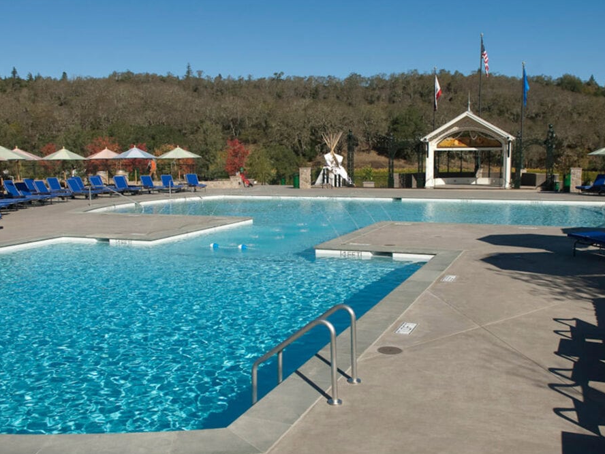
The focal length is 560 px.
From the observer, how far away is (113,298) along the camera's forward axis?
8.84 m

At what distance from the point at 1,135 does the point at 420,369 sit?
46484 mm

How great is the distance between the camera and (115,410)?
525cm

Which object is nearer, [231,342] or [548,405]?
[548,405]

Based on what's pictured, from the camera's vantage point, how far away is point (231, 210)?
22.1 metres

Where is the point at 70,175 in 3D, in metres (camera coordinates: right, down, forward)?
(-14.61, -3.24, 35.62)

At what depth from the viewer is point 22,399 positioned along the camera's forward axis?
5.55 m

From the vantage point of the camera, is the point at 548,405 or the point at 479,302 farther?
the point at 479,302

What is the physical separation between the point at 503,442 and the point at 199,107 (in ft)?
209

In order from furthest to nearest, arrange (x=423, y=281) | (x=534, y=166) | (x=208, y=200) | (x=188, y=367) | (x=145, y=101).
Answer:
(x=145, y=101) → (x=534, y=166) → (x=208, y=200) → (x=423, y=281) → (x=188, y=367)

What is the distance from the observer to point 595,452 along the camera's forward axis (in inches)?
133

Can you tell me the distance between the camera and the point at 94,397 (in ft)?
18.2

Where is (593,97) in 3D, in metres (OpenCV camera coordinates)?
(33.81, -15.06, 64.38)

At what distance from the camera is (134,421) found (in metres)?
5.05

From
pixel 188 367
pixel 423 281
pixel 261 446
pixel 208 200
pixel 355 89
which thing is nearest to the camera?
pixel 261 446

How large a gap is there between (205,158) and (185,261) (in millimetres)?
29282

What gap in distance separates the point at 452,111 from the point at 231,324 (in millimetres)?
55728

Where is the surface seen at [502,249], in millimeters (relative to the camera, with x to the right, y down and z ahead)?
(3974, 440, 11028)

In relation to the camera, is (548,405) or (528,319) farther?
(528,319)

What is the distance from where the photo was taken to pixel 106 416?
514 centimetres

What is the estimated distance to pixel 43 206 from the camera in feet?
73.7

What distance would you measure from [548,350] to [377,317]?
1.86m

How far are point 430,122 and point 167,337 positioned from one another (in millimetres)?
52227
